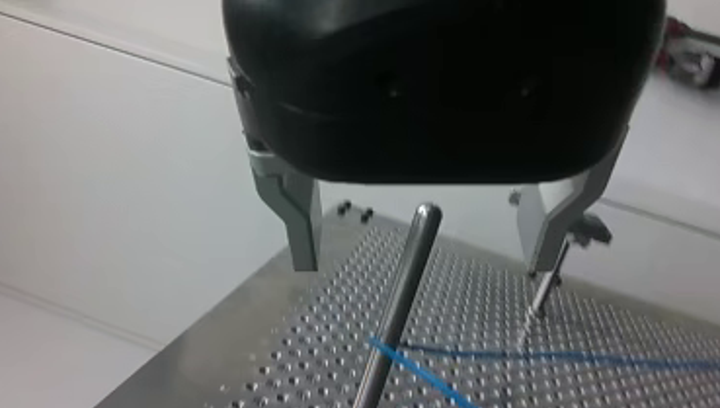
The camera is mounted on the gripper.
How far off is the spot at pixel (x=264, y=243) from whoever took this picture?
52.7 in
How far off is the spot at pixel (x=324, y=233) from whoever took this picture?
24.9 in
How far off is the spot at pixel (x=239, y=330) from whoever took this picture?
16.1 in
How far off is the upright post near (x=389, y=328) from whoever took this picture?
10.5 in
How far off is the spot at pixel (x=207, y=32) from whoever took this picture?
58.2 in
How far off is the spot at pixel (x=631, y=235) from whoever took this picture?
44.1 in
